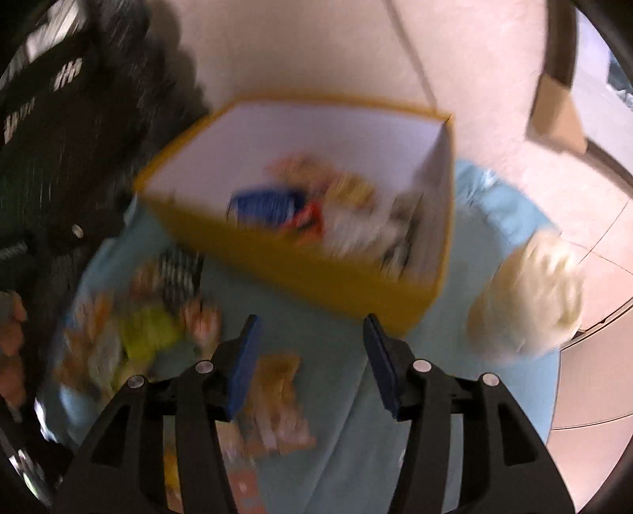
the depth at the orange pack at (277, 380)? Estimated at 20.0 centimeters.
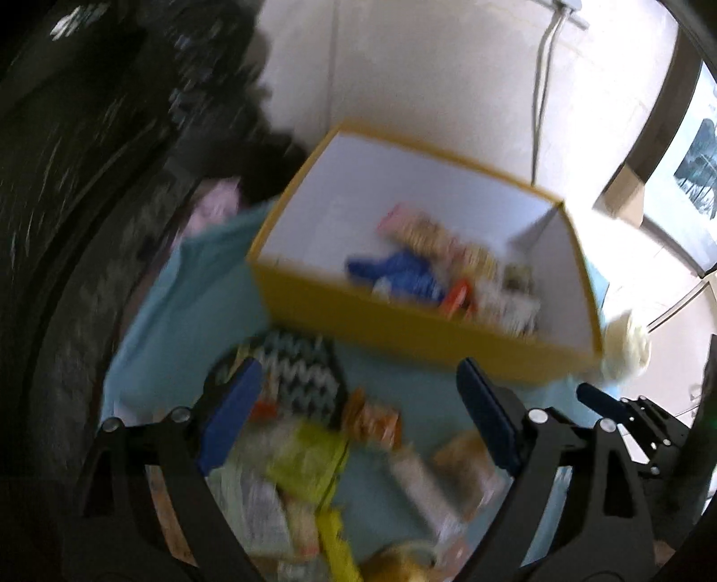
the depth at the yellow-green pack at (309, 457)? Estimated at 19.1 centimeters.
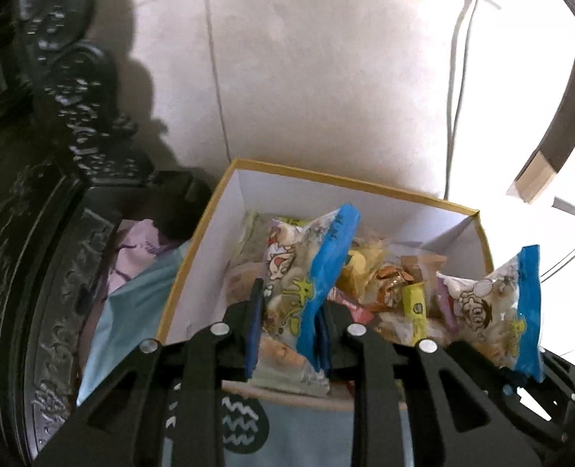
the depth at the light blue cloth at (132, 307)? Estimated at 26.6 centimeters.
